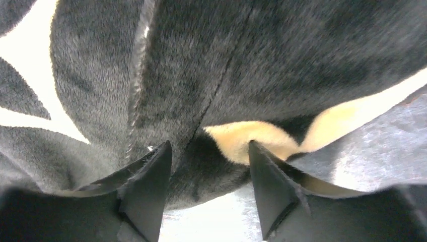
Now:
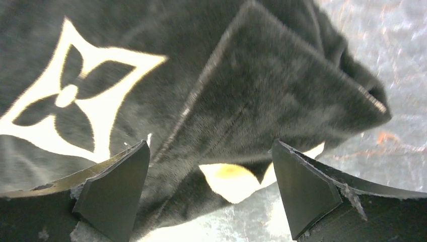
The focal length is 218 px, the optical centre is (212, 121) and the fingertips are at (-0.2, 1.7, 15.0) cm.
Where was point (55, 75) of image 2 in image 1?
out of view
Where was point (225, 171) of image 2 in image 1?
[243, 131]
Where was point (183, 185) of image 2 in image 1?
[187, 155]
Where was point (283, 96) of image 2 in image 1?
out of view
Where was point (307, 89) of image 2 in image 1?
out of view
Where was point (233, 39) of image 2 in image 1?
out of view
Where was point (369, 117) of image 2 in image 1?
out of view
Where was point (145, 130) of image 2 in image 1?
[102, 78]
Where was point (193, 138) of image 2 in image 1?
[173, 83]
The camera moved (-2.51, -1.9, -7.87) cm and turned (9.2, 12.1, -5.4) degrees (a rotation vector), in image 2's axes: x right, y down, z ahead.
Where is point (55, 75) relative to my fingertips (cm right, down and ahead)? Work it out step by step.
Same point in image 1: out of view, so can't triangulate
Depth by eye ~ 19.3 cm
Right of the camera ~ -14.1 cm
Down from the camera ~ -4.2 cm
From the fingertips = (right, down, depth) - fingertips = (-14.1, -4.2, 19.3) - (-0.2, 1.7, 15.0) = (-13.9, -5.9, 4.3) cm
Would the fingertips close on that exact spot? no
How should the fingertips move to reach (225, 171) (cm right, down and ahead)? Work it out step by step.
Same point in image 1: (243, 131)
Lens distortion: small
Without the rotation = (243, 131) rotated by (-9.2, -12.1, 5.4) degrees = (194, 167)
Shift in x = 194 - 225 = -31 px
Pixels from centre = 194 - 212 = -18 px
Depth = (focal length * move right - pixels from centre * move ahead) / shift = (218 * (-2.51) - (-18) * (-7.87)) / (-31) = (-547.18 - 141.66) / (-31) = -688.84 / (-31) = 22.2 cm
Right of the camera = (x - centre x) * depth / focal length = (225 - 212) * 22.2 / 218 = 1.3 cm
Down from the camera = (y - centre y) * depth / focal length = (171 - 121) * 22.2 / 218 = 5.1 cm
From the fingertips = (right, down, depth) - fingertips = (1.3, 5.1, 22.2) - (-0.2, 1.7, 15.0) = (1.5, 3.4, 7.2) cm
Would the fingertips close on that exact spot? no
